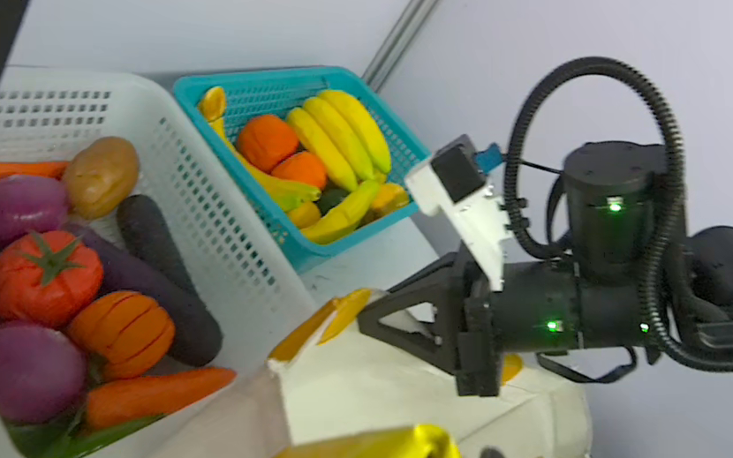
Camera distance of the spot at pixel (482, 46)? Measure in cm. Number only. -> 92.2
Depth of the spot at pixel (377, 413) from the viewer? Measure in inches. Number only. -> 18.4
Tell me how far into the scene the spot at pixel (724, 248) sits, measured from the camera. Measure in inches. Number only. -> 14.4
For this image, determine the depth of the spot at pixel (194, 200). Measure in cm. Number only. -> 66.5
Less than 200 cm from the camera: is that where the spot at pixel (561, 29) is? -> Yes
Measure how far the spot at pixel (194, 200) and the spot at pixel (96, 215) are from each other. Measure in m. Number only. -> 0.087
